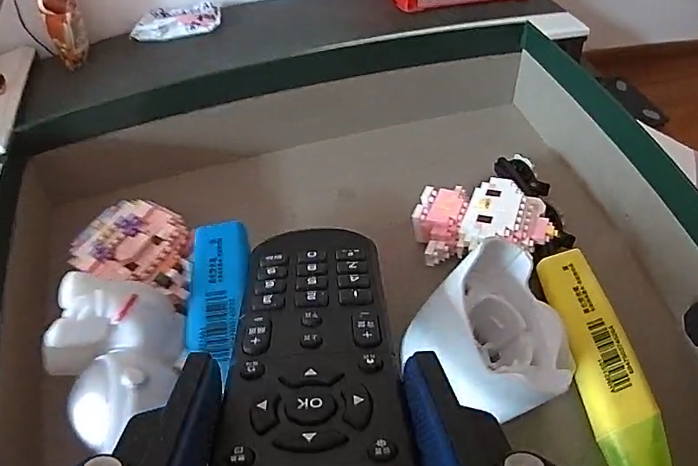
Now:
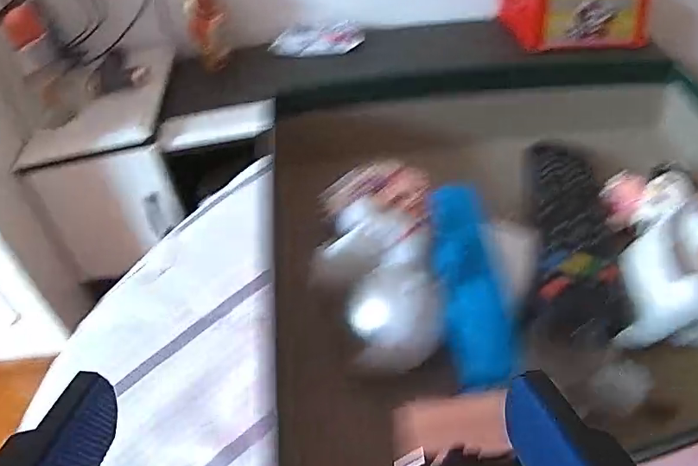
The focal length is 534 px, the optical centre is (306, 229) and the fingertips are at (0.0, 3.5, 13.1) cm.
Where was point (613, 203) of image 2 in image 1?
[431, 224]
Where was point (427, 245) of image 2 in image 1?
[162, 316]
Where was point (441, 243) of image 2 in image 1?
[187, 307]
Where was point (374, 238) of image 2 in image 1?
[93, 318]
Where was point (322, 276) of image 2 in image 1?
[51, 363]
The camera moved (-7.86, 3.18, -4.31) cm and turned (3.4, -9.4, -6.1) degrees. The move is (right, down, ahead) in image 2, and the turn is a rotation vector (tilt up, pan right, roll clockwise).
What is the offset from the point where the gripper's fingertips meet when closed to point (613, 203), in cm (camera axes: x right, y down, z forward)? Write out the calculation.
Same point in image 1: (431, 224)
Lens distortion: too large to triangulate
Estimated depth: about 25.6 cm
Right of the camera: about 16.8 cm
Down from the camera: about -1.4 cm
Offset = (right, down, depth) - fingertips = (16.8, -1.4, 25.6) - (0.0, 3.5, 13.1) = (16.8, -4.9, 12.5) cm
Between the fingers? no
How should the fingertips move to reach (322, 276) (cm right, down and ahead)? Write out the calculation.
Same point in image 1: (51, 363)
Lens distortion: too large to triangulate
Estimated depth: about 23.0 cm
Right of the camera = (x - centre x) * depth / focal length = (322 - 306) * 23.0 / 534 = 0.7 cm
Down from the camera = (y - centre y) * depth / focal length = (276 - 229) * 23.0 / 534 = 2.0 cm
Offset = (right, down, depth) - fingertips = (0.7, 2.0, 23.0) - (0.0, 3.5, 13.1) = (0.7, -1.5, 9.9) cm
Between the fingers? no
